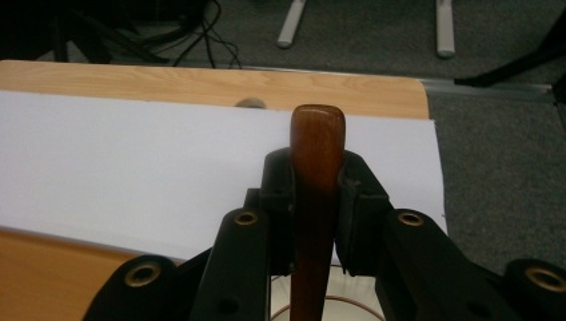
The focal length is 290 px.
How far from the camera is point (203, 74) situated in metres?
0.490

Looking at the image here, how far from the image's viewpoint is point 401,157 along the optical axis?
0.341 m

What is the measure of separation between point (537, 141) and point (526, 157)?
0.094 m

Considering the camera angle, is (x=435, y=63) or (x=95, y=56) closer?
(x=435, y=63)

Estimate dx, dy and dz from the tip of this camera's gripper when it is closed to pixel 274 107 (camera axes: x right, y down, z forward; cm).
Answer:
(-2.1, -8.5, 32.1)

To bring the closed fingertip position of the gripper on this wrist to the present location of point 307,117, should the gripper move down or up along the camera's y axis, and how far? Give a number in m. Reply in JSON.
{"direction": "up", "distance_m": 0.018}

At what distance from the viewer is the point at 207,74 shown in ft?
1.605

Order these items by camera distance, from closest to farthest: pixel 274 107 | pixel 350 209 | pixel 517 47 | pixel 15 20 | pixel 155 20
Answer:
pixel 350 209 < pixel 274 107 < pixel 15 20 < pixel 517 47 < pixel 155 20

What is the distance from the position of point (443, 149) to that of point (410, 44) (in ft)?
2.039

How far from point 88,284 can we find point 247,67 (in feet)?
4.300

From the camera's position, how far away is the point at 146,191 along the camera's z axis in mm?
351

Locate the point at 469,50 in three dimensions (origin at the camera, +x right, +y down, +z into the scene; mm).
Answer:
(890, -524, 1372)

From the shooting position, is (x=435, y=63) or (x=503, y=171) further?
(x=435, y=63)

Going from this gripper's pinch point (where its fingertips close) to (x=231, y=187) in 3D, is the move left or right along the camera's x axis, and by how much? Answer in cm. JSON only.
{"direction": "left", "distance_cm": 6.9}

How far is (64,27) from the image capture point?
1358mm

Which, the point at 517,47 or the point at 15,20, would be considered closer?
the point at 15,20

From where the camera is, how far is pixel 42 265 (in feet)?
1.023

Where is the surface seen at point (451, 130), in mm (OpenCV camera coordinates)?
(673, -118, 1148)

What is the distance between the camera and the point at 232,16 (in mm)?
1722

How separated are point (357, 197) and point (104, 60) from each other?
6.182 ft

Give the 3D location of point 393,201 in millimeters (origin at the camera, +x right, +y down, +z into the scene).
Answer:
(119, 44, 312)

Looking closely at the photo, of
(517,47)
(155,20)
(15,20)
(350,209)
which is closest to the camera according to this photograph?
(350,209)

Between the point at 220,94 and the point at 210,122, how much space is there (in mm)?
79

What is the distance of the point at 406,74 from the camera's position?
132.5 centimetres

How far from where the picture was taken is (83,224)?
0.337 metres

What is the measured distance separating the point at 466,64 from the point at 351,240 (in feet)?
5.123

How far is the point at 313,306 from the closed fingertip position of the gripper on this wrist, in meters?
0.048
